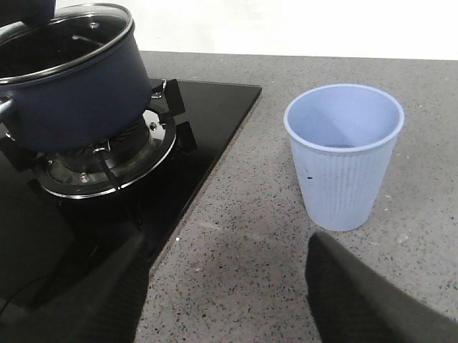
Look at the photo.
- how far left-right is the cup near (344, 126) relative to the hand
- To be in line with the cup, the fingertips should slide 0.098 meters to the right.
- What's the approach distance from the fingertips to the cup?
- Counting only the direction the gripper points, the cup is ahead of the jaw tips by 0.191 meters.
